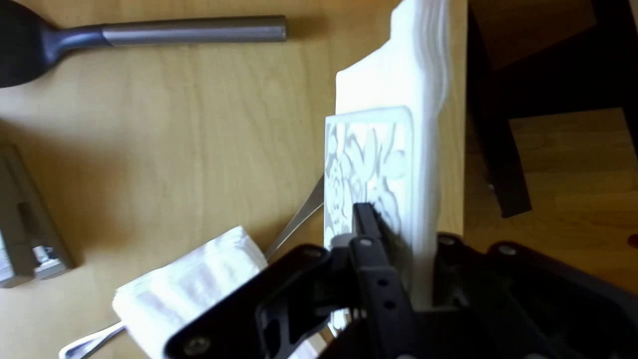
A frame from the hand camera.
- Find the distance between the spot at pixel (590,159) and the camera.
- 104.8 centimetres
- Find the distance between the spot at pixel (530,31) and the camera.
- 98.7 centimetres
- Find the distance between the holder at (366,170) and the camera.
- 17.0 centimetres
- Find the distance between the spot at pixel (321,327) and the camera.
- 12.5 centimetres
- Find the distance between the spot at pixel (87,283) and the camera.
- 38.9 centimetres
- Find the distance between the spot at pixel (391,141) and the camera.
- 14.2 centimetres
